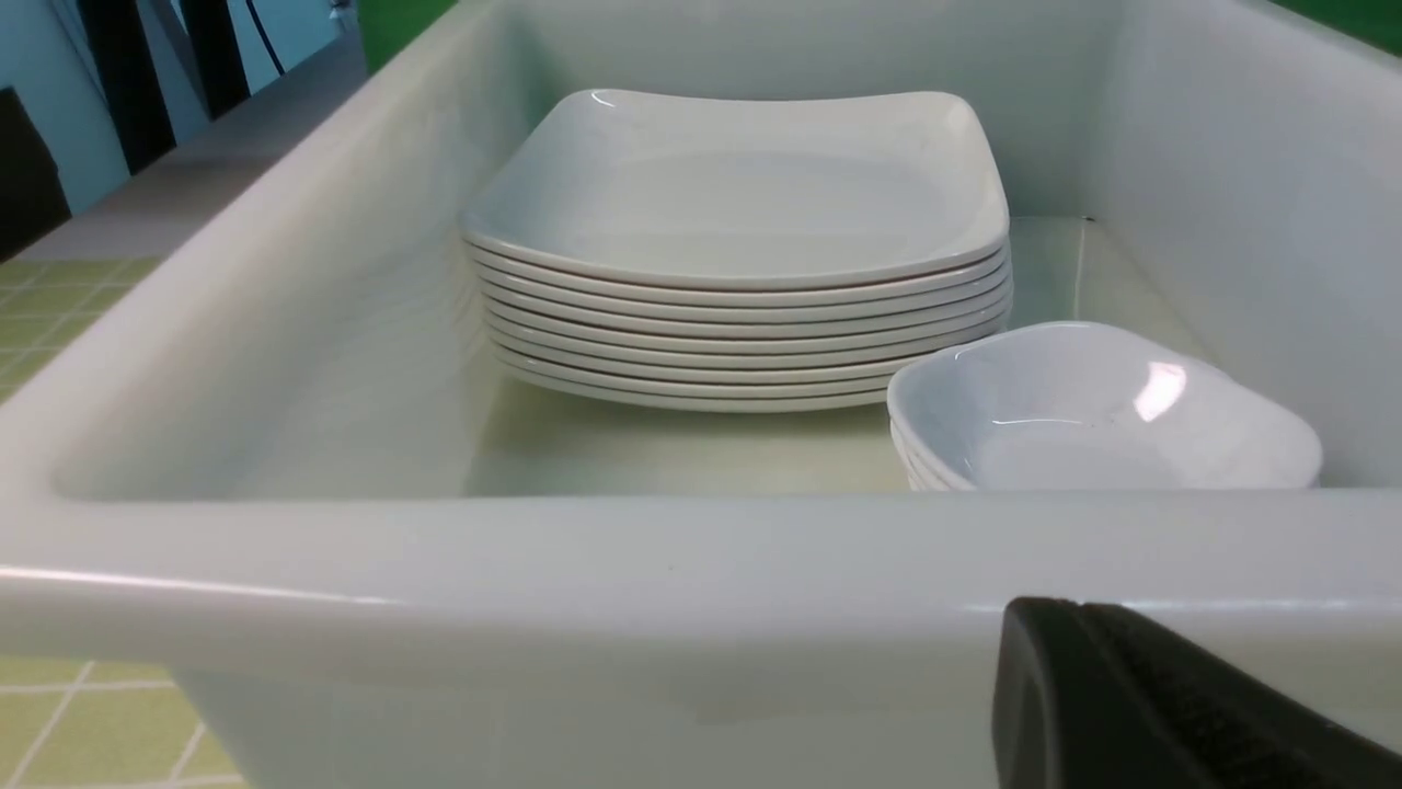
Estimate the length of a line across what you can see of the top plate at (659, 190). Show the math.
Actual span ≈ 23.2 cm
Edge pixels: (487, 188), (1002, 192)
Span in pixels = √((1002 - 487)² + (192 - 188)²) = 515 px
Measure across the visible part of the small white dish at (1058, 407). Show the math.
Actual span ≈ 13.0 cm
Edge pixels: (888, 406), (1279, 406)
Span in pixels = 1279 - 888 = 391 px
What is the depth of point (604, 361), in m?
0.398
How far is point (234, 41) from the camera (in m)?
1.171
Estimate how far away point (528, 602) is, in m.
0.136
